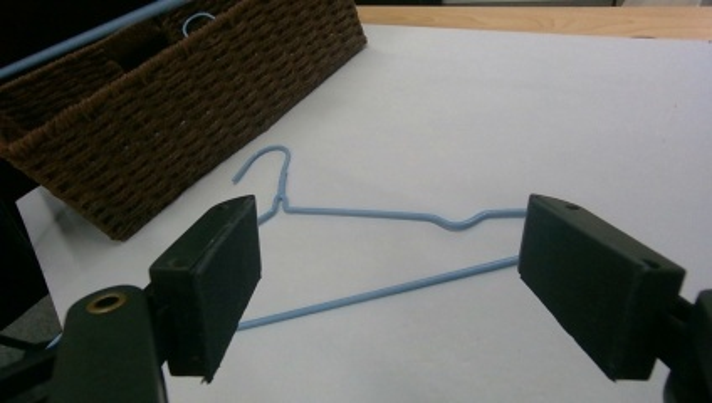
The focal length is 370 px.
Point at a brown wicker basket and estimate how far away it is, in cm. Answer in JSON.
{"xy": [125, 120], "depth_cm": 31.9}
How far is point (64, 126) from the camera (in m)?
0.29
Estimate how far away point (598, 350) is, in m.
0.07
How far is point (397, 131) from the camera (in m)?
0.34
